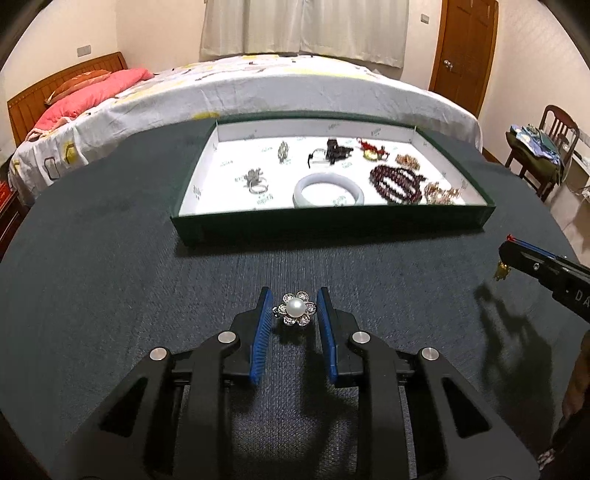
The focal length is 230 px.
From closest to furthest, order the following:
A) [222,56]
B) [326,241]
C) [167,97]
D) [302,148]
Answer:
[326,241] → [302,148] → [167,97] → [222,56]

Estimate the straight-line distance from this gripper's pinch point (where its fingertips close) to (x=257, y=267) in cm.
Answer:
4.6

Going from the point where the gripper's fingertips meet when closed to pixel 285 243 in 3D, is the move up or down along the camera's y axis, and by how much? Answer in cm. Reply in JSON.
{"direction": "up", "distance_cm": 3.1}

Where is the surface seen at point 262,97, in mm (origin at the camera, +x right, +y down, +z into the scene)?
(-78, -335, 462)

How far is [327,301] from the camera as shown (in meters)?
0.104

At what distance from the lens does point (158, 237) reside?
0.588 ft

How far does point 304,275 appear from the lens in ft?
0.530

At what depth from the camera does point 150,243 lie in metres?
0.175

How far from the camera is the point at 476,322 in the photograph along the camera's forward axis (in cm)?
13.1

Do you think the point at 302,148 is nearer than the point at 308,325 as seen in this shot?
No

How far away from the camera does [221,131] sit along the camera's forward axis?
29.5 cm

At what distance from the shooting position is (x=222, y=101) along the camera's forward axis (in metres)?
0.460

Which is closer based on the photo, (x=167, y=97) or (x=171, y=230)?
(x=171, y=230)

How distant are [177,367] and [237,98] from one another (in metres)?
0.558

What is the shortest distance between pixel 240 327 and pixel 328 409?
0.242ft

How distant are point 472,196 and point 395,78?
2.007 metres

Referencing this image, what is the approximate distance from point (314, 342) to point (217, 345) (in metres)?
0.075

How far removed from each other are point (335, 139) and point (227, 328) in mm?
276

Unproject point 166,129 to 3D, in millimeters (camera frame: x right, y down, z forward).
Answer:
(-281, -238, 396)

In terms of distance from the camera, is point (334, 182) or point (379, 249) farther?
point (334, 182)

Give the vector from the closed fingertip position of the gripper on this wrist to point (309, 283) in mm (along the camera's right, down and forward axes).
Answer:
(10, -3, 27)

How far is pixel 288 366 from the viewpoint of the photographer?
119 mm

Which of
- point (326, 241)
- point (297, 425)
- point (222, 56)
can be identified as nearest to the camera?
point (297, 425)

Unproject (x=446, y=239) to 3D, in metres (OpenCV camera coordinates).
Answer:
(0.150, 0.001, 0.190)

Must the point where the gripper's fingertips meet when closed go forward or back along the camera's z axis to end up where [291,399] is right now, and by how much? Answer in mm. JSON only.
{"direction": "back", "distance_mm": 26}

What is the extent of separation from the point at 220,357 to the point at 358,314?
0.102 metres

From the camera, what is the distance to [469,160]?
1.131ft
